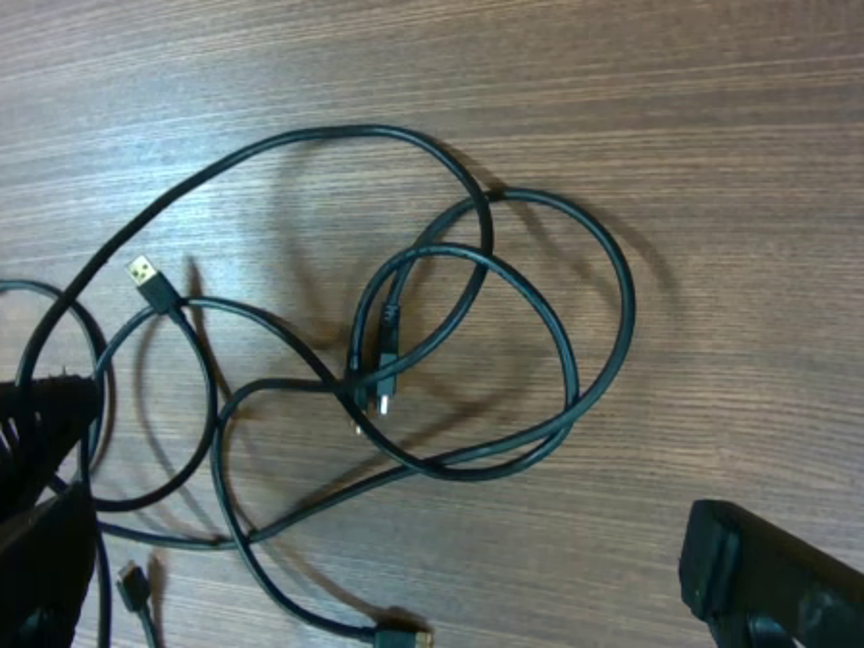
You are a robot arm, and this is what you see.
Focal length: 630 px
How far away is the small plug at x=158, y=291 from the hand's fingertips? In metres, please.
around 0.276 meters
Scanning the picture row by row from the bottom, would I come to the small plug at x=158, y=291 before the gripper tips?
no
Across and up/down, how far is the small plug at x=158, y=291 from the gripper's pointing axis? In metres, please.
left by 0.130 meters and down by 0.064 meters
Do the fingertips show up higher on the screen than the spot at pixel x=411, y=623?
yes
